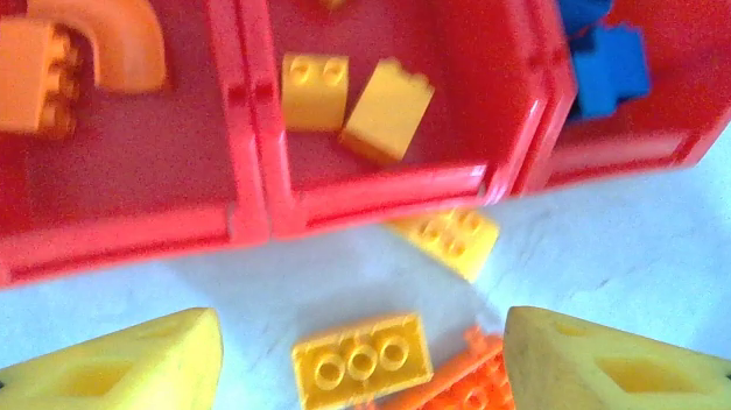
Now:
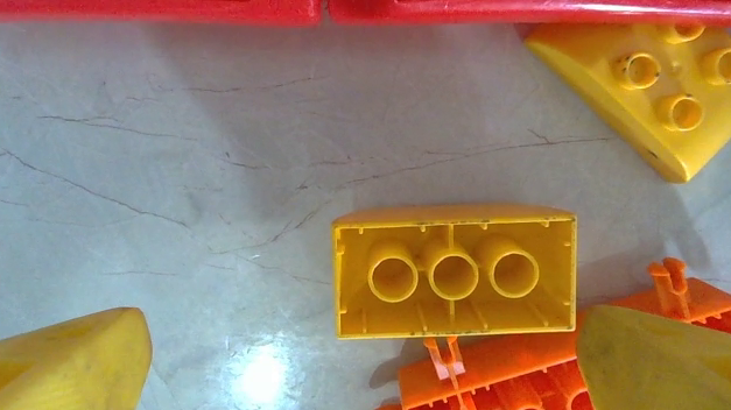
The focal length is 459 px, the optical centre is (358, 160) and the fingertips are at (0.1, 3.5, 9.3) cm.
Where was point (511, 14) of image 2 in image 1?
[361, 222]
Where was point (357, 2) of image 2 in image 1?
[287, 231]
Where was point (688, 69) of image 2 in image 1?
[454, 227]
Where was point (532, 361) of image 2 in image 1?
[414, 404]
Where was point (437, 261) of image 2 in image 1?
[351, 358]
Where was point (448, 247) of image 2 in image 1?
[356, 348]
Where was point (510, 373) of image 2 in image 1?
out of view
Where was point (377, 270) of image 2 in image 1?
[319, 371]
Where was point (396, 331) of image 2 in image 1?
[337, 404]
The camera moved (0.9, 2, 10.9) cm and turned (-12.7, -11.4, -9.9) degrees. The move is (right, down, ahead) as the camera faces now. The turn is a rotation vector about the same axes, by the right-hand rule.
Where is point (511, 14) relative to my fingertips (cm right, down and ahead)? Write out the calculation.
Same point in image 1: (361, 222)
Lens distortion: small
Corrected for the turn = (361, 222) rotated by (12.7, 11.4, 9.9) degrees = (451, 128)
Parallax in y = 128 - 14 = 114 px
Pixels from centre = 128 - 160 = -32 px
Depth = (focal length × move down - pixels from centre × move ahead) / parallax = (459 × 2 - (-32) × 10.9) / 114 = (918 - (-348.8)) / 114 = 1266.8 / 114 = 11.1 cm
Right of the camera = (x - centre x) × depth / focal length = (511 - 358) × 11.1 / 459 = 3.7 cm
Down from the camera = (y - centre y) × depth / focal length = (14 - 160) × 11.1 / 459 = -3.5 cm
Offset = (right, down, depth) - fingertips = (3.7, -3.5, 11.1) - (0.1, 3.5, 9.3) = (3.6, -7.0, 1.8) cm
Between the fingers? no
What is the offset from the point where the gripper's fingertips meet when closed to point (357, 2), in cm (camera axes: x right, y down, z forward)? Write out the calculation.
Same point in image 1: (287, 231)
Lens distortion: small
Corrected for the turn = (287, 231) rotated by (12.7, 11.4, 9.9) degrees = (377, 123)
Parallax in y = 123 - 2 = 121 px
Pixels from centre = 123 - 160 = -37 px
Depth = (focal length × move down - pixels from centre × move ahead) / parallax = (459 × 2 - (-37) × 10.9) / 121 = (918 - (-403.3)) / 121 = 1321.3 / 121 = 10.9 cm
Right of the camera = (x - centre x) × depth / focal length = (357 - 358) × 10.9 / 459 = 0.0 cm
Down from the camera = (y - centre y) × depth / focal length = (2 - 160) × 10.9 / 459 = -3.8 cm
Offset = (right, down, depth) - fingertips = (0.0, -3.8, 10.9) - (0.1, 3.5, 9.3) = (-0.1, -7.3, 1.6) cm
Between the fingers? no
